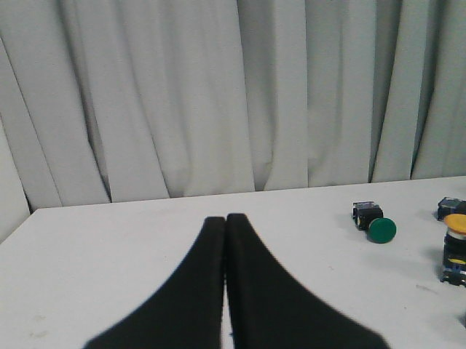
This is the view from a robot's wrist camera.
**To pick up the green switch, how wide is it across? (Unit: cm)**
4

